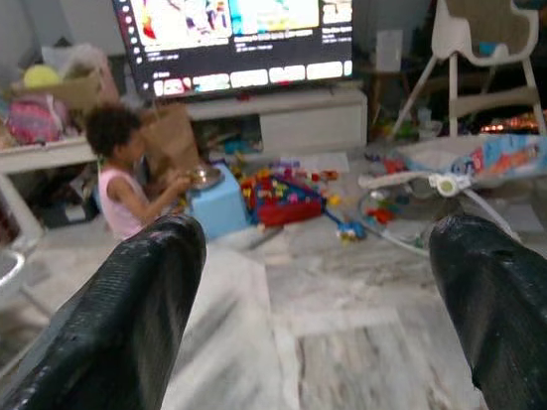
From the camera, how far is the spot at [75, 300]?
The camera depth at the spot at [75, 300] is 0.2 ft.
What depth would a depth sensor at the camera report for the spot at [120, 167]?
The z-distance from the camera to the spot at [120, 167] is 4.8 ft.
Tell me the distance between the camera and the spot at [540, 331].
The z-distance from the camera to the spot at [540, 331] is 0.2 ft.
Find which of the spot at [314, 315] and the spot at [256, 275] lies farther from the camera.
In this photo, of the spot at [314, 315] and the spot at [256, 275], the more distant one is the spot at [256, 275].
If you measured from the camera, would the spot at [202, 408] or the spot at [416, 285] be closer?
Weighing the spot at [202, 408] against the spot at [416, 285] for camera distance, the nearer is the spot at [202, 408].
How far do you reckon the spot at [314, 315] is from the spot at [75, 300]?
distance from the spot at [314, 315] to the spot at [75, 300] is roughly 3.9 ft
